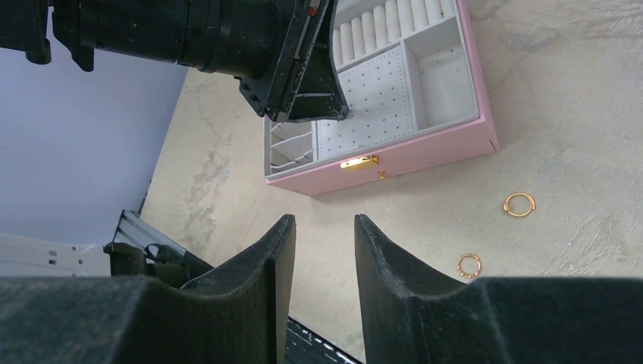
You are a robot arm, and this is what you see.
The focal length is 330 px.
Distance from camera: which is greater, point x=338, y=175 or point x=448, y=21?
point x=338, y=175
how far away is point x=430, y=93 from the camera in this shot
(Unit: centimeters)
31.4
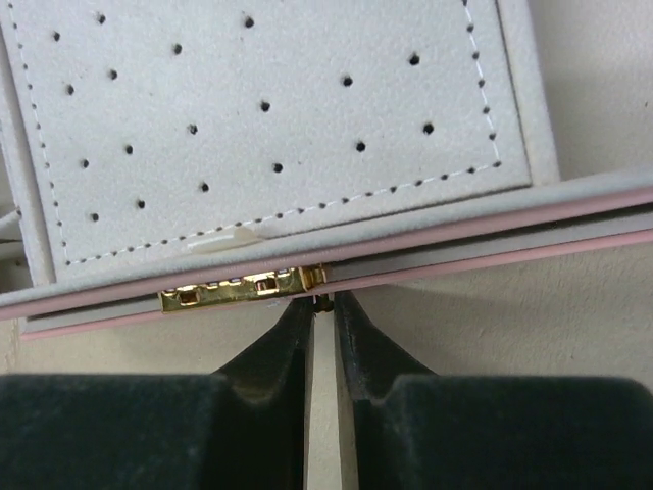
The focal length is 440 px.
how far away is point x=497, y=223 from the camera in this shot
(Unit: centimeters)
6.8
